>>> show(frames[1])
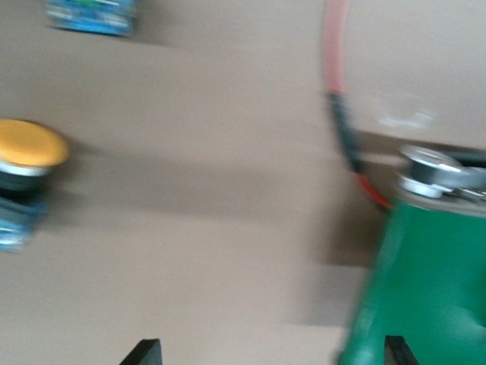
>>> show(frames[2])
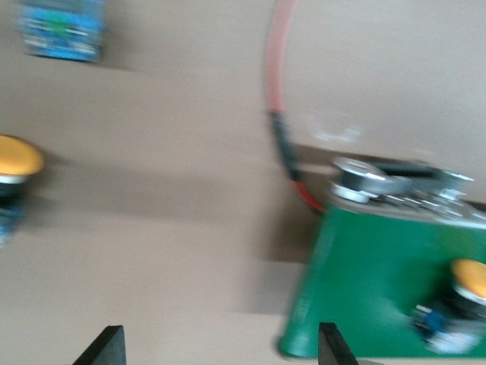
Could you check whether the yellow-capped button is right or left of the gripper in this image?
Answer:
Left.
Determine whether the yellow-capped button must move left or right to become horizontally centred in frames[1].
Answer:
Right.
